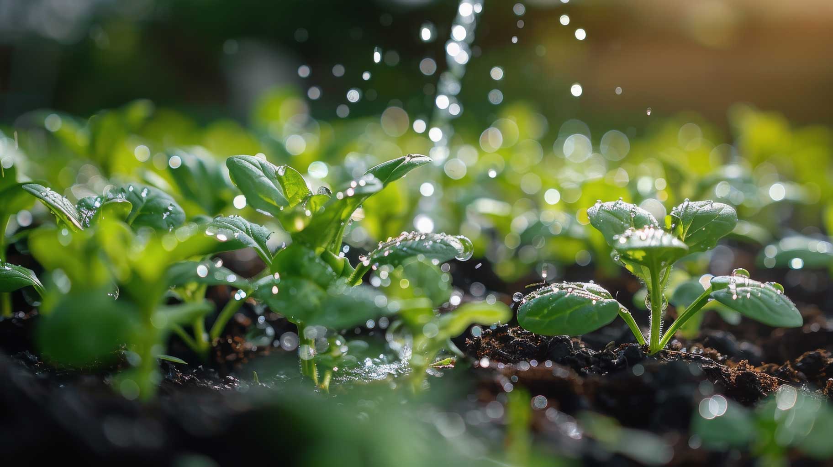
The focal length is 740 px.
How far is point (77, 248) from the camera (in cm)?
22.0
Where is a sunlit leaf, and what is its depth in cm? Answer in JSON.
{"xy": [421, 248], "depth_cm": 26.1}
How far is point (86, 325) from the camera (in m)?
0.206
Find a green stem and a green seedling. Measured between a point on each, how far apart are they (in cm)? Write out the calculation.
Green stem: pixel (656, 311), depth ≈ 29.3 cm
Green seedling: pixel (324, 262), depth ≈ 26.9 cm
Gap across the image ≈ 13.0 cm
Depth gap = 29.3 − 26.9 = 2.4 cm
Total distance = √(gap across the image² + depth gap²) = √(13.0² + 2.4²) = 13.2 cm
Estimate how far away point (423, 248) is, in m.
0.261
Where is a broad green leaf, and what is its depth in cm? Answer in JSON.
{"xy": [322, 302], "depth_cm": 24.0}
